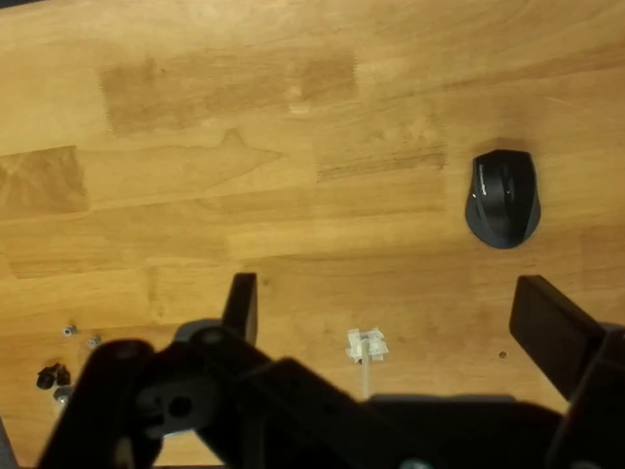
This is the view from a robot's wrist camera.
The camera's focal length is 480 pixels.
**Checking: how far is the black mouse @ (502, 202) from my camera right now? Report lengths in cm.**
47.1 centimetres.

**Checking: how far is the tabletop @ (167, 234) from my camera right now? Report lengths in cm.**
55.9 centimetres.

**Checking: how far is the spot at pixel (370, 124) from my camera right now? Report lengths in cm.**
49.5 centimetres.

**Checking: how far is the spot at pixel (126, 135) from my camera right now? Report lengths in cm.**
52.6 centimetres.

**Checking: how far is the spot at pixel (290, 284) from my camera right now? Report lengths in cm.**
56.3 centimetres.

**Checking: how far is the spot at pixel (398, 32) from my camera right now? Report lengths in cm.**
46.6 centimetres.

